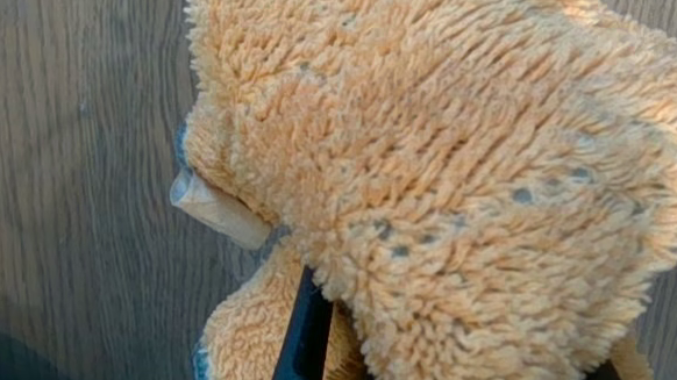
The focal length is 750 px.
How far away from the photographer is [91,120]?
0.437 m

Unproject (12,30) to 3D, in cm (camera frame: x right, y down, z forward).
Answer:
(-18.0, -8.8, 41.8)

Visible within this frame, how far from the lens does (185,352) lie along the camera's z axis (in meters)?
0.505

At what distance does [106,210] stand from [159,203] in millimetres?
34

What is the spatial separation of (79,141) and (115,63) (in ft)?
0.180

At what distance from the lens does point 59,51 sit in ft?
1.380

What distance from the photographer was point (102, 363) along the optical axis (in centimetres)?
51.4

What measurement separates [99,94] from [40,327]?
17.5 centimetres

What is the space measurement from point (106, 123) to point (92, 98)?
0.016m

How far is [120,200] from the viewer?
18.04 inches

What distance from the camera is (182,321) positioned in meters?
0.493

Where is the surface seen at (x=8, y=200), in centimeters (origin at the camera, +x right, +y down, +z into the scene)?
(-20.2, 0.6, 46.5)

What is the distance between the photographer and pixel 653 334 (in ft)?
1.547

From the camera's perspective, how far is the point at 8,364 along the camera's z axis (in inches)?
20.48

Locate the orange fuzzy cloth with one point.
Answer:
[450,116]
